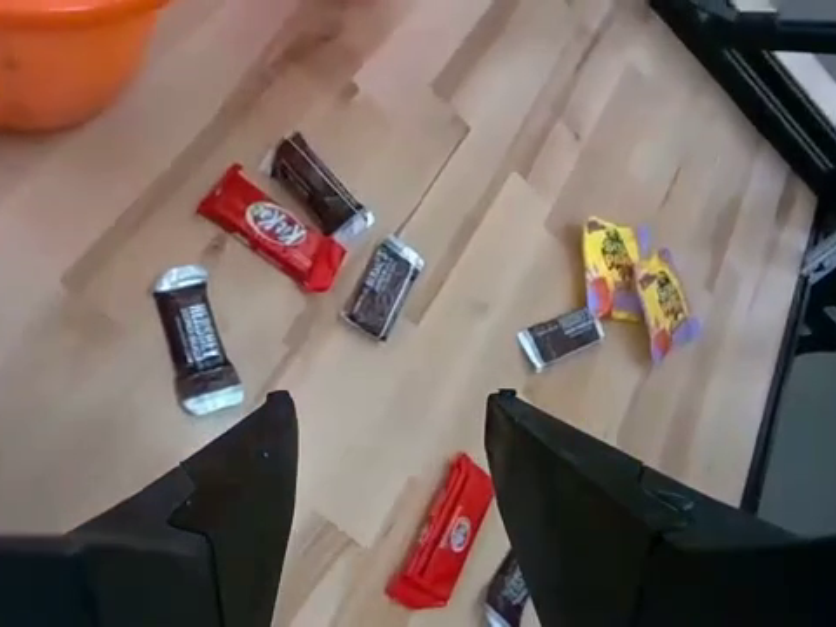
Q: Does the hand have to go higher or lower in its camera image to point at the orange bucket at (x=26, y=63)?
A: Up
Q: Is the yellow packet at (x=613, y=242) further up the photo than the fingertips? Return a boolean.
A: True
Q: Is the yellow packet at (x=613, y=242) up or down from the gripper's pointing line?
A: Down
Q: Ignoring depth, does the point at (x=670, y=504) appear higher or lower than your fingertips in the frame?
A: Lower
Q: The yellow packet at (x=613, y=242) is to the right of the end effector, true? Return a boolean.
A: True
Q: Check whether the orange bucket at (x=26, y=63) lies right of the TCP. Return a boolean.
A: False
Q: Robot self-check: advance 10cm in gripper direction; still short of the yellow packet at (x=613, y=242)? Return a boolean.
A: True
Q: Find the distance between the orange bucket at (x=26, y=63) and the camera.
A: 20.2cm
